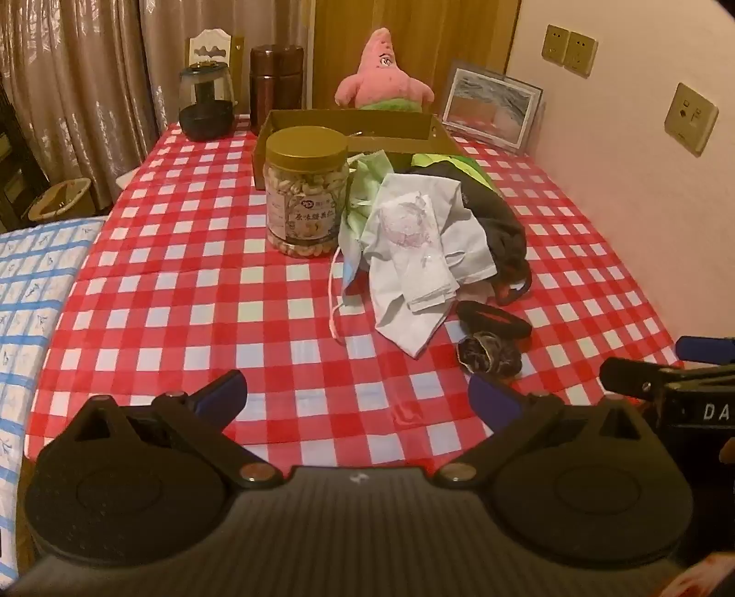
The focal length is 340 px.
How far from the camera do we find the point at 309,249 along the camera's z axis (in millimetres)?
409

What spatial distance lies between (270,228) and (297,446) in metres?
0.26

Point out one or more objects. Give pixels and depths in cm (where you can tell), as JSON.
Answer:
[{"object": "blue mask", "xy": [350, 271], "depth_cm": 34.8}, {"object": "dark glass pot", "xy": [206, 104]}, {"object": "brown flask", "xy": [276, 87], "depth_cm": 57.8}]

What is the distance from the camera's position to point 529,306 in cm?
38.2

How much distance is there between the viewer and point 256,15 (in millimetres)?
1100

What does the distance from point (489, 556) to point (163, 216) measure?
541mm

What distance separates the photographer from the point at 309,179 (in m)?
0.35

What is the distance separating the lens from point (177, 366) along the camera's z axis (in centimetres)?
29.8

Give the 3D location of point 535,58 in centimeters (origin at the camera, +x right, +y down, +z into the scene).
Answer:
(41.8, -55.0, 59.1)

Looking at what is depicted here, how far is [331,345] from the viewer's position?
336 mm

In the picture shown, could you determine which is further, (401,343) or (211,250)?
(211,250)

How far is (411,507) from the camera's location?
4.9cm

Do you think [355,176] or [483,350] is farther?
[355,176]

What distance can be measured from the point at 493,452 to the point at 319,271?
1.162ft

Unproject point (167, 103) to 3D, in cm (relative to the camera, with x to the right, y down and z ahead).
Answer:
(-94.0, -92.6, 131.5)

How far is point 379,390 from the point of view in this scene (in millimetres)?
304

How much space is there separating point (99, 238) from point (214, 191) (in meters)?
0.20

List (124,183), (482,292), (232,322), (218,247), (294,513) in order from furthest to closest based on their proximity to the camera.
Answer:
(124,183)
(218,247)
(482,292)
(232,322)
(294,513)
